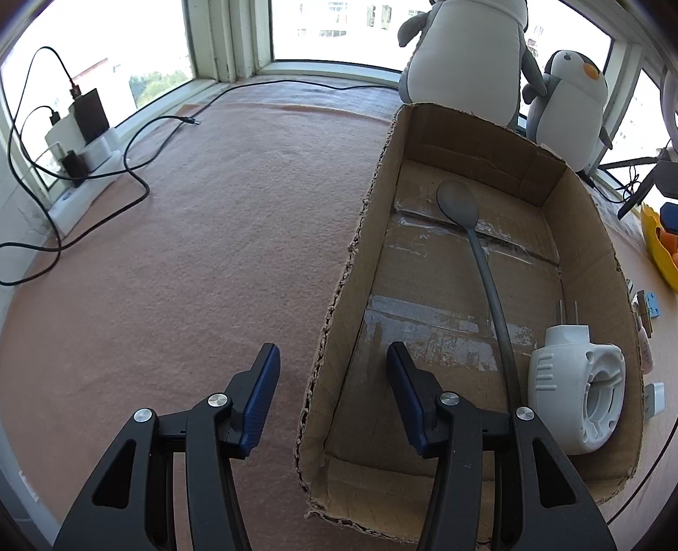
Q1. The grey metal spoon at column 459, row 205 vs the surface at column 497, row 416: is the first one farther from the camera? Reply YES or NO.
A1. YES.

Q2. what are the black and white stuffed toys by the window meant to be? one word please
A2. penguins

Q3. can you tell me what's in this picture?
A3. two black robot grippers reach toward an open cardboard box holding a long grey spoon and a white plastic device, with plush penguins and windows behind it.

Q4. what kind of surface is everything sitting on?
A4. a pinkish cloth-covered table by windows

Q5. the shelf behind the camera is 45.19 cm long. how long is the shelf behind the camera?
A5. 45.19 cm

